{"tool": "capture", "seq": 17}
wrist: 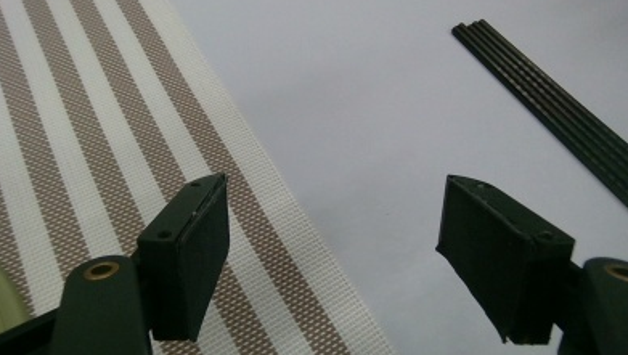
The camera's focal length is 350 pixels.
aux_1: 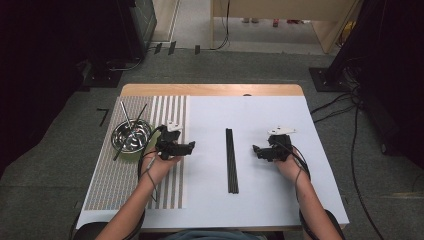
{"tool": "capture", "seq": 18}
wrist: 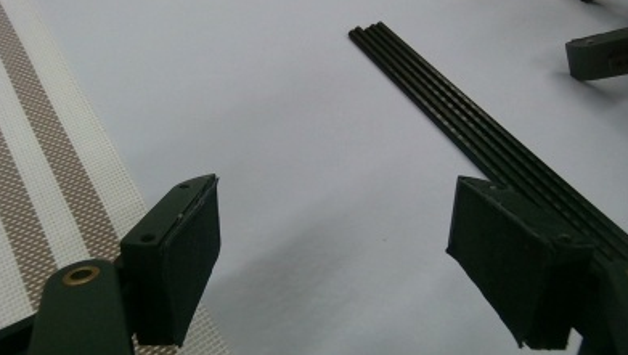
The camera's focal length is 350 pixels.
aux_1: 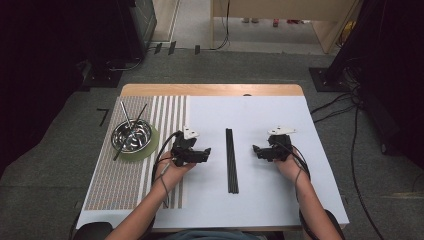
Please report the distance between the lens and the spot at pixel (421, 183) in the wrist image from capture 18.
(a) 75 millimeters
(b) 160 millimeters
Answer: b
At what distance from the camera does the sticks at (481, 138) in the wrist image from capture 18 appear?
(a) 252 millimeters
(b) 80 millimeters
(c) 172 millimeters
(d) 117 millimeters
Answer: c
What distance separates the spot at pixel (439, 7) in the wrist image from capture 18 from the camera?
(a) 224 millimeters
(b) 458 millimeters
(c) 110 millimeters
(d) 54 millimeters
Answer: a
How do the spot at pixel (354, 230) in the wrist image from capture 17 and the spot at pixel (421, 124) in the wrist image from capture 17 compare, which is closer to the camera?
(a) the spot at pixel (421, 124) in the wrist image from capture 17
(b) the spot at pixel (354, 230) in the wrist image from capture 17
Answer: b
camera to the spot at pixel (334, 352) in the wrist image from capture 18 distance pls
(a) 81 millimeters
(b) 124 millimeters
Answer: b
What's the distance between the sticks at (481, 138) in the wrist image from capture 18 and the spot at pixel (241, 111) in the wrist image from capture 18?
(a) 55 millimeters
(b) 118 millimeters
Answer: b
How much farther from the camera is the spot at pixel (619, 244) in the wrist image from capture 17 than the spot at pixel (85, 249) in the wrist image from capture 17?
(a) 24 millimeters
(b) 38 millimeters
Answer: a
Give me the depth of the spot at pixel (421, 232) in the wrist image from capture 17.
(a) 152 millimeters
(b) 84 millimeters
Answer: a
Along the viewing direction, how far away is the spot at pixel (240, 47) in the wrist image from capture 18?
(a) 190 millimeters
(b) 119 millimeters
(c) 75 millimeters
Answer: a
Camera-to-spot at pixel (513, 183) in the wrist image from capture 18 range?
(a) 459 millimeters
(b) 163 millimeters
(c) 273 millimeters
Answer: b
